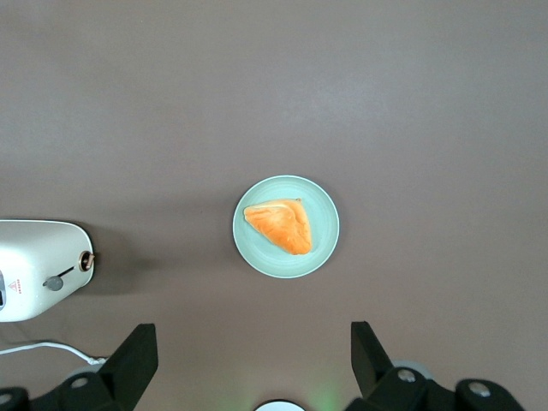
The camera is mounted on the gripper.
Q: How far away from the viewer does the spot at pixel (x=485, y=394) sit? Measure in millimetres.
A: 85 millimetres
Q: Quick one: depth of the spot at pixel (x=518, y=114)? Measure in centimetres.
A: 59.8 centimetres
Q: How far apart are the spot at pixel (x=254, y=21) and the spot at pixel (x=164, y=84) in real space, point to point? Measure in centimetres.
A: 19.6 centimetres
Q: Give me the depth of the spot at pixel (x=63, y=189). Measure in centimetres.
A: 63.7 centimetres
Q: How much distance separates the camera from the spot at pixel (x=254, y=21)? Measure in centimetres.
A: 57.7 centimetres
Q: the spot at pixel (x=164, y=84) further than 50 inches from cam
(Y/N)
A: N
